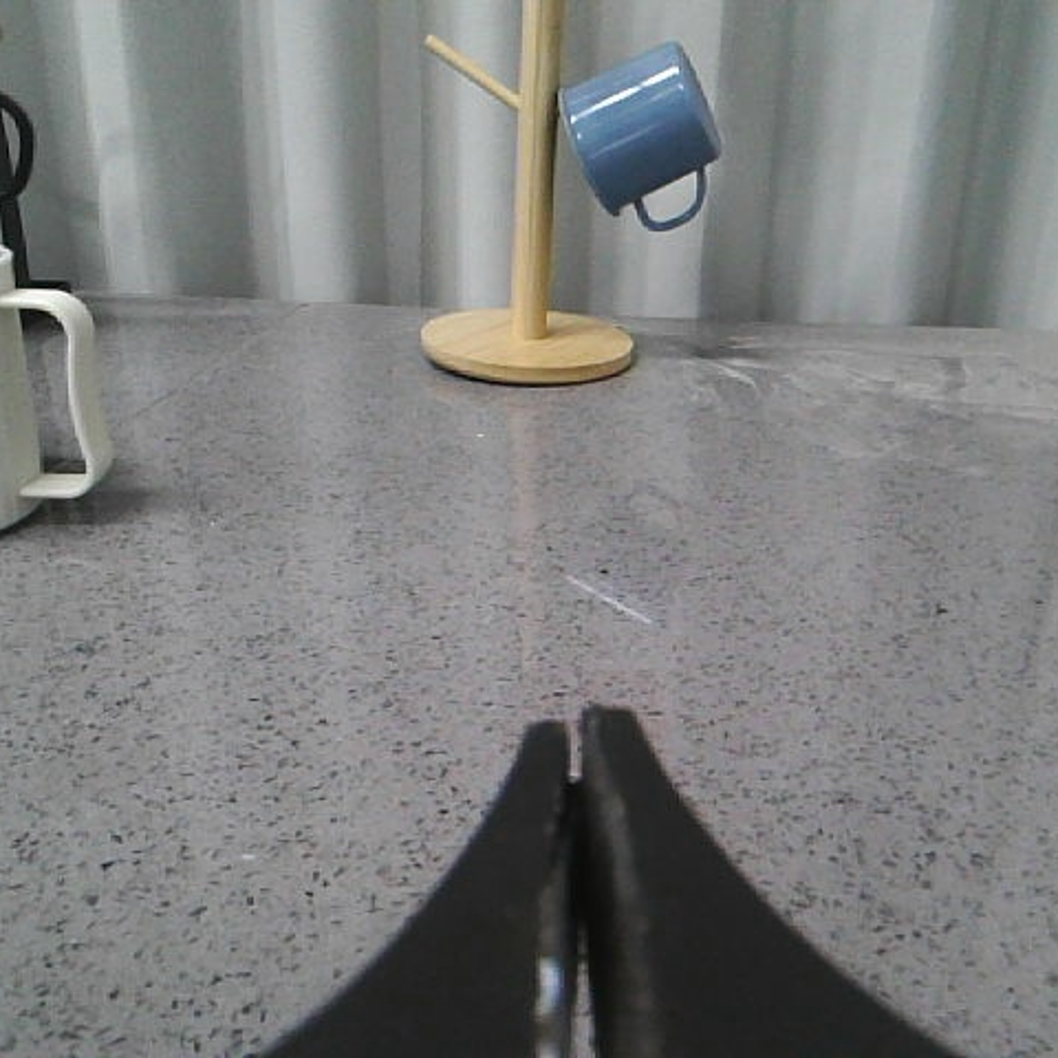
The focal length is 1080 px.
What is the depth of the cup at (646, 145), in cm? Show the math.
Actual size ≈ 7.1 cm
Endpoints: (584, 174), (710, 117)
Size in pixels = √((710 - 584)² + (174 - 117)²) = 138 px
Depth = focal length × actual size / size in pixels = 1080 × 7.1 / 138 = 55.6 cm
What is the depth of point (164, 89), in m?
0.74
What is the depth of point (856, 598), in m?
0.37
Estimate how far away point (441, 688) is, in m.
0.31
